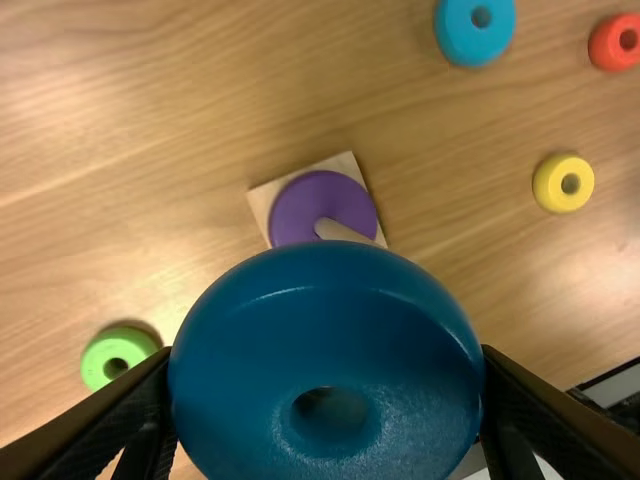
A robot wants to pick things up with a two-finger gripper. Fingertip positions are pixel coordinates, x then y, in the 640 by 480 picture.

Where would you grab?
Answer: [[553, 223], [561, 143]]

